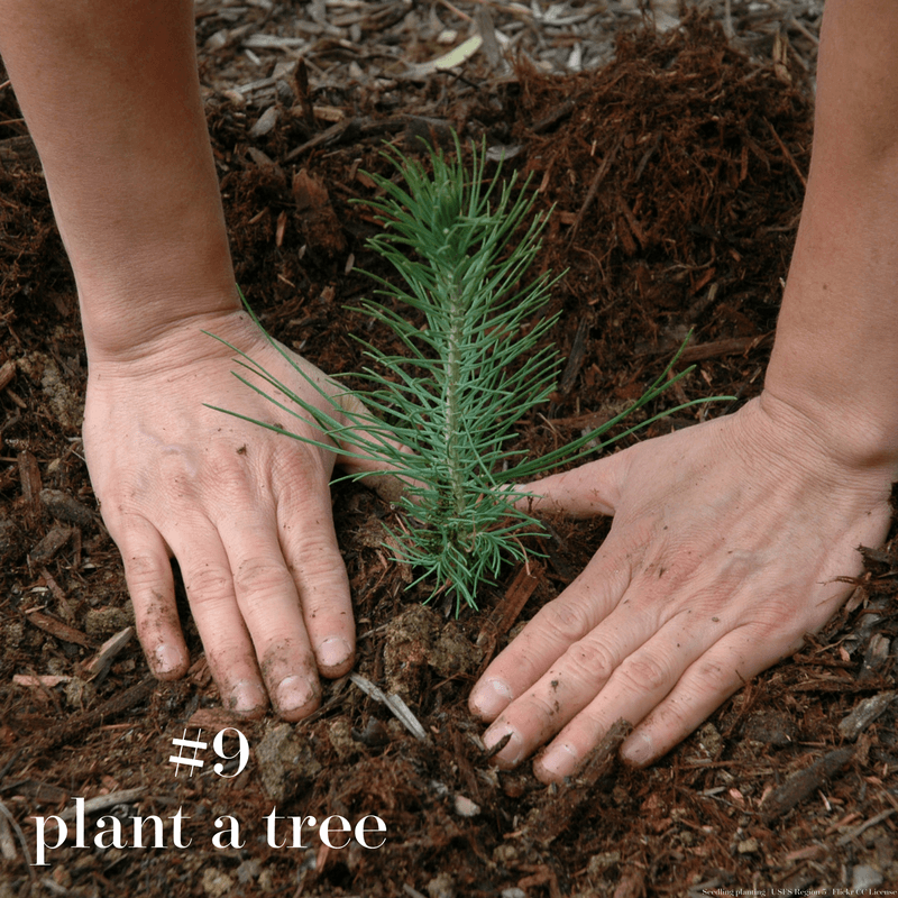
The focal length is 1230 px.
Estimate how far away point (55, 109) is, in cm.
54.7
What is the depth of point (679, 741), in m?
0.530
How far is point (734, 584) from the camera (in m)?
0.561
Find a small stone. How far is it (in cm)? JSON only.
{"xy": [285, 762], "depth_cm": 50.6}
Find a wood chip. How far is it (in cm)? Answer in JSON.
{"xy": [805, 782], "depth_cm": 50.7}
